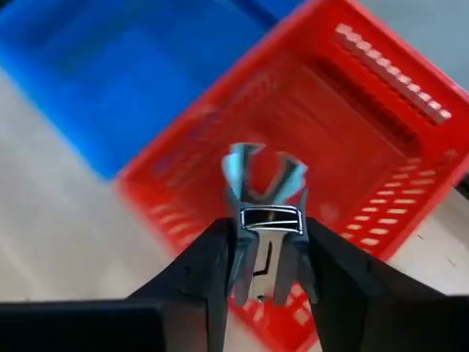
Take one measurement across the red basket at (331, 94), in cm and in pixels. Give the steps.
Actual size ~ 11.1 cm
Edge pixels: (228, 72), (396, 247)
Size in pixels = sqrt((396 - 228)**2 + (247 - 72)**2) = 243 px
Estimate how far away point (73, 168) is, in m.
0.205
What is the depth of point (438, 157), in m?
0.175
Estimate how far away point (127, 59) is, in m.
0.215
